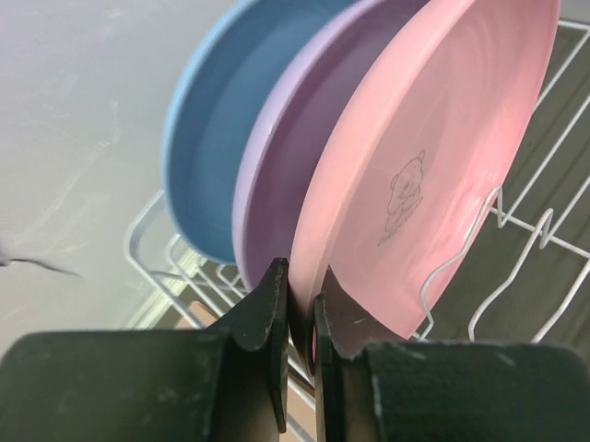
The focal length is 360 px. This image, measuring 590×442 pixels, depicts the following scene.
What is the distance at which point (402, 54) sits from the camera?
0.303ft

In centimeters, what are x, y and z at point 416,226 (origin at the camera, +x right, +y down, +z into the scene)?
(7.0, 0.3, 21.6)

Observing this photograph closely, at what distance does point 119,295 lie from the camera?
0.400 metres

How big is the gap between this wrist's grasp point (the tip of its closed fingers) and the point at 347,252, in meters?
0.024

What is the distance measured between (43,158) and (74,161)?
0.022 meters

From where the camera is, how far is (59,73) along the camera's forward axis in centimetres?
25.8

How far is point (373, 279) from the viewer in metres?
0.201

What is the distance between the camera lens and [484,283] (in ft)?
0.865

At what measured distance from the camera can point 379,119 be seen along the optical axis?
0.292 ft

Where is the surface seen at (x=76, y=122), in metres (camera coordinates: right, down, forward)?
(-0.177, -0.079, 0.281)

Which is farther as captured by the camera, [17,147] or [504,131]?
[17,147]

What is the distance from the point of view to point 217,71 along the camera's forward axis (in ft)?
0.616

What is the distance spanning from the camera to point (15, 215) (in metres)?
0.284

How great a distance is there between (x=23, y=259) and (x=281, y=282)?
0.301m

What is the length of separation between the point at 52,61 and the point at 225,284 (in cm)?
22.3

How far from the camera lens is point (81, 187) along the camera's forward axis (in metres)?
0.311

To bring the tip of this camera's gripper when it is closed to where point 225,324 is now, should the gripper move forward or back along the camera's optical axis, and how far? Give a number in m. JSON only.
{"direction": "back", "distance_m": 0.068}

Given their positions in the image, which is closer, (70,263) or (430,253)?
(430,253)

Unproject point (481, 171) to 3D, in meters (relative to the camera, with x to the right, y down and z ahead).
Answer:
(0.117, -0.032, 0.230)

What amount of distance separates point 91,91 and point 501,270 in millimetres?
341

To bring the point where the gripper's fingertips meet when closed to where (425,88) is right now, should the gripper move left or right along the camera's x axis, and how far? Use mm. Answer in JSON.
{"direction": "right", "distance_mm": 50}

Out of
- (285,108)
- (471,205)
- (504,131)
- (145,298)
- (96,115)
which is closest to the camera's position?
(285,108)

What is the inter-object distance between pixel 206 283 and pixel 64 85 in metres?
0.202

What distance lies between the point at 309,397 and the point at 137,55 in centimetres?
29.9

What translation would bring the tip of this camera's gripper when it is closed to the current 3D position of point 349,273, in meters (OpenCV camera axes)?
(0.023, 0.006, 0.025)

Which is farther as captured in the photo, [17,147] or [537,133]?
[537,133]

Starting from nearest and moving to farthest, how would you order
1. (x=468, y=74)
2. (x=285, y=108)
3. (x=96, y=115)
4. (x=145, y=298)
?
1. (x=285, y=108)
2. (x=468, y=74)
3. (x=96, y=115)
4. (x=145, y=298)
